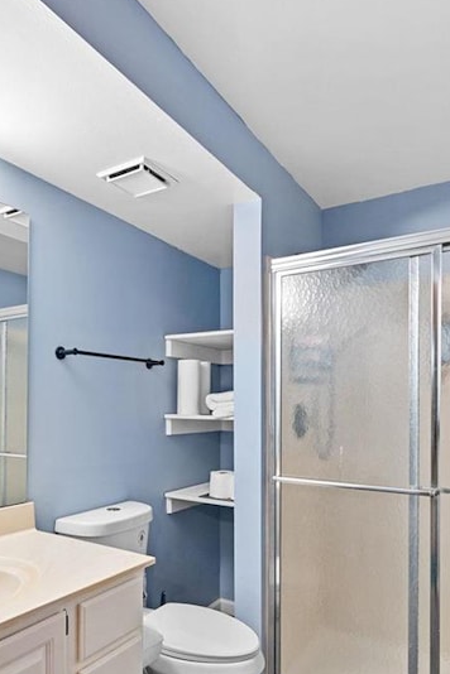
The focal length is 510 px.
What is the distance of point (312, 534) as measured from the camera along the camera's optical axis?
2192 mm

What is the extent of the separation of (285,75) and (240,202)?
20.9 inches

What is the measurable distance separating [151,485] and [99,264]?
109 centimetres

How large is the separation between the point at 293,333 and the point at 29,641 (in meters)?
1.61

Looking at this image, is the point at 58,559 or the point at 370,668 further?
the point at 370,668

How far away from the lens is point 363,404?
2.13m

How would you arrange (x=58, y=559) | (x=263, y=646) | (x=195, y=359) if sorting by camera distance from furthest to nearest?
(x=195, y=359), (x=263, y=646), (x=58, y=559)

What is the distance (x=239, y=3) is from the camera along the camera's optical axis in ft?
5.20

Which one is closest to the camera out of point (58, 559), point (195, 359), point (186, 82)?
point (58, 559)

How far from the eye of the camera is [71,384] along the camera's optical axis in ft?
6.64

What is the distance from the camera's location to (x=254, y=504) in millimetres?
2147

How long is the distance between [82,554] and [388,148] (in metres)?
2.09

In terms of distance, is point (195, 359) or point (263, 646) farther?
point (195, 359)

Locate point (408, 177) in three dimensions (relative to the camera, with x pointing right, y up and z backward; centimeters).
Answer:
(86, 74, -275)

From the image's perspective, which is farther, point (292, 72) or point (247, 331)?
point (247, 331)

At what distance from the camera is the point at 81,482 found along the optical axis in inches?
79.3

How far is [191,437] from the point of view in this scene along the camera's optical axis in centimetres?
286

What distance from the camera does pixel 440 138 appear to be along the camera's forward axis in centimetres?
240

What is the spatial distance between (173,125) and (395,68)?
0.79 meters

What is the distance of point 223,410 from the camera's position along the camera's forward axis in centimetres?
261

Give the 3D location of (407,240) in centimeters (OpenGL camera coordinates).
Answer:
(66, 34, -210)

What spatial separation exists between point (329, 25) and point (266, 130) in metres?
0.55

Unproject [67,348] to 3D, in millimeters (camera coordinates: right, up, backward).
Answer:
(-644, -56, -2025)
